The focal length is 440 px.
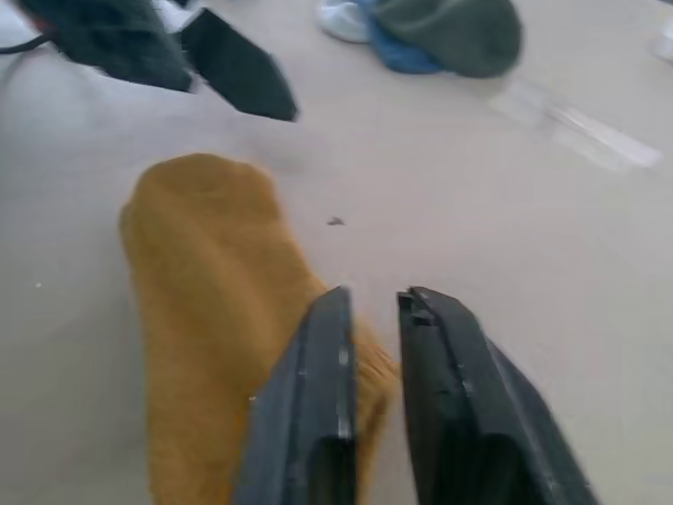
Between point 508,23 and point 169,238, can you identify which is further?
point 508,23

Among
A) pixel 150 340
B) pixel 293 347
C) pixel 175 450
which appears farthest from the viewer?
pixel 150 340

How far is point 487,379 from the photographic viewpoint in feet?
0.211

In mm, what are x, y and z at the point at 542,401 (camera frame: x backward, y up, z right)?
(-64, -22, 31)

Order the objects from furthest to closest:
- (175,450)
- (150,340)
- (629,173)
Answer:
(629,173) → (150,340) → (175,450)

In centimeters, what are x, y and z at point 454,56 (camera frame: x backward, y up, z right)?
(-35.4, 16.0, 9.6)

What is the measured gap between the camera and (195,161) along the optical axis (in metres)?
0.198

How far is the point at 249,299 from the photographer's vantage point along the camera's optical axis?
166 mm

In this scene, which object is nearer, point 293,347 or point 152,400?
point 293,347

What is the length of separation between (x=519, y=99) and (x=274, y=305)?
0.285 metres

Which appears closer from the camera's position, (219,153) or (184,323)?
(184,323)

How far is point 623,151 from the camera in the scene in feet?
1.023

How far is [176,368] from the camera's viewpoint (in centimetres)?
14.8

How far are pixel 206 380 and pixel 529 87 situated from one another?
1.139ft

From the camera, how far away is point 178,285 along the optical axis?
0.552ft

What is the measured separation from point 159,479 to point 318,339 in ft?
0.296

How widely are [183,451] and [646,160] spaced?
0.345m

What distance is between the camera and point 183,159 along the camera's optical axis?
0.199 m

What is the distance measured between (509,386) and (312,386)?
2.9 centimetres

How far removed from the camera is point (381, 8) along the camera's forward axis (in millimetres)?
370

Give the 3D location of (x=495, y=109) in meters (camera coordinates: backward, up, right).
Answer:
(-0.333, 0.110, 0.122)

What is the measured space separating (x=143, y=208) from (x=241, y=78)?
8.2 centimetres

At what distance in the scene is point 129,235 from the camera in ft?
0.602
